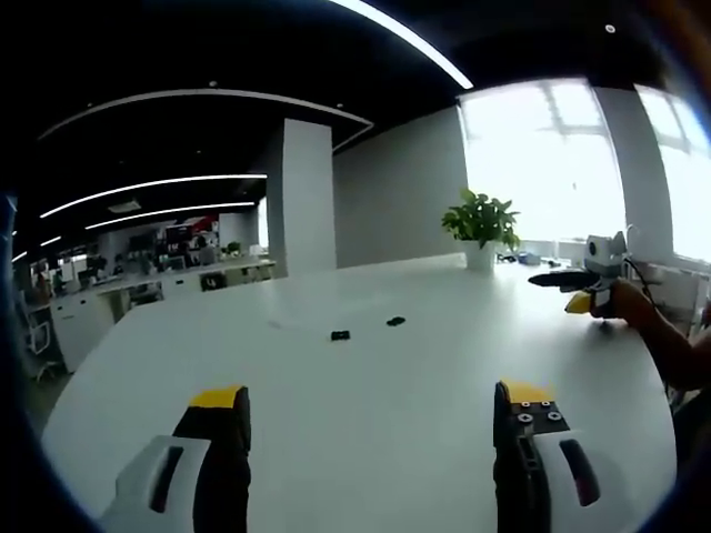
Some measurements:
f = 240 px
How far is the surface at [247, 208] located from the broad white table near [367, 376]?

Around 584.5 centimeters.

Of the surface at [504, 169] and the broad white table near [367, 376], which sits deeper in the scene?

The surface at [504, 169].

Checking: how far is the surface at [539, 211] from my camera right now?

Around 182.3 centimeters.

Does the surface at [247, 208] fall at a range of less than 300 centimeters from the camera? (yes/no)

No.

